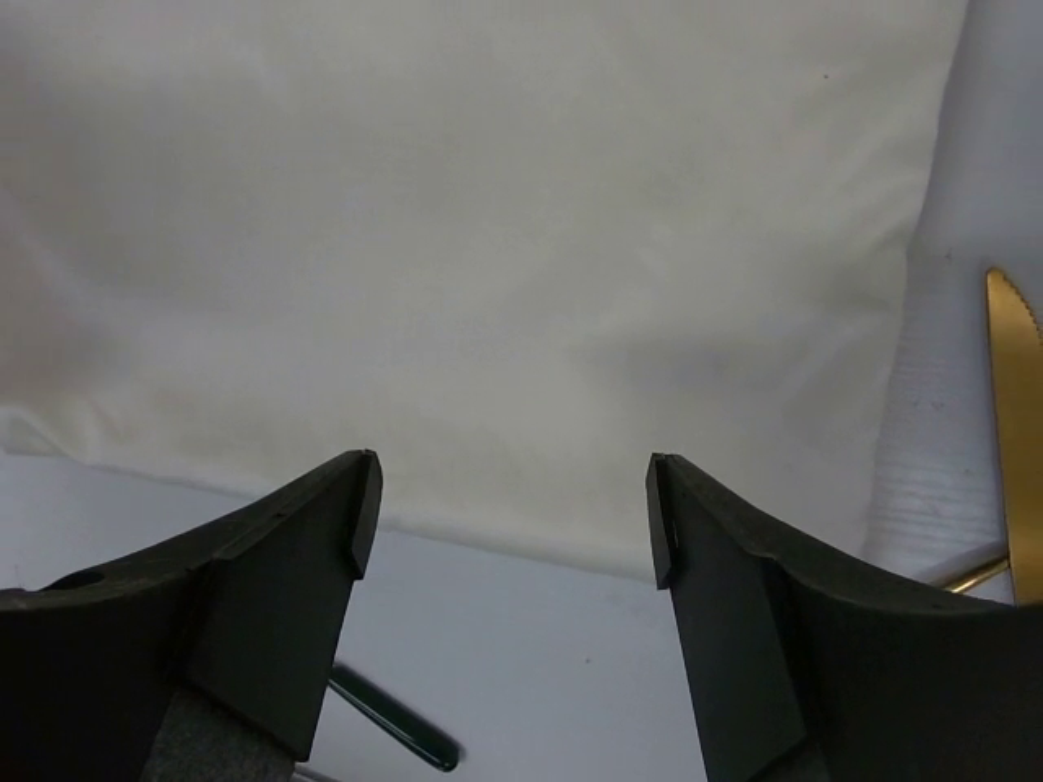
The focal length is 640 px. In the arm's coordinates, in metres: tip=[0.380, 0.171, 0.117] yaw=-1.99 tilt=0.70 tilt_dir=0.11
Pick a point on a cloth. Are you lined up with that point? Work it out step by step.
Cloth: at (515, 248)
Spot straight below the gripper: (624, 370)
Error right in the picture ≈ -0.042 m
Error up in the picture ≈ 0.044 m
Picture right, in the arm's axes = (cos(yaw), sin(yaw)) = (cos(-1.99), sin(-1.99)) = (-0.407, -0.913)
Picture up, in the arm's axes = (-sin(yaw), cos(yaw)) = (0.913, -0.407)
Move = error right * picture right + error up * picture up = -0.042 * (-0.407, -0.913) + 0.044 * (0.913, -0.407) = (0.057, 0.020) m
Goal = tip + move = (0.380, 0.171) + (0.057, 0.020) = (0.437, 0.191) m
Distance to move = sqrt(0.057^2 + 0.020^2) = 0.060 m
Lined up (within 0.02 m)? 0.060 >= 0.02, so no
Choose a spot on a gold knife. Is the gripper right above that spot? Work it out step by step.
Gold knife: at (1016, 349)
Spot straight below the gripper: (624, 370)
Error right in the picture ≈ 0.119 m
Error up in the picture ≈ 0.019 m
Picture right, in the arm's axes = (cos(yaw), sin(yaw)) = (cos(-1.99), sin(-1.99)) = (-0.407, -0.913)
Picture up, in the arm's axes = (-sin(yaw), cos(yaw)) = (0.913, -0.407)
Move = error right * picture right + error up * picture up = 0.119 * (-0.407, -0.913) + 0.019 * (0.913, -0.407) = (-0.031, -0.116) m
Goal = tip + move = (0.380, 0.171) + (-0.031, -0.116) = (0.349, 0.055) m
Distance to move = sqrt((-0.031)^2 + (-0.116)^2) = 0.120 m
Lined up (within 0.02 m)? 0.120 >= 0.02, so no
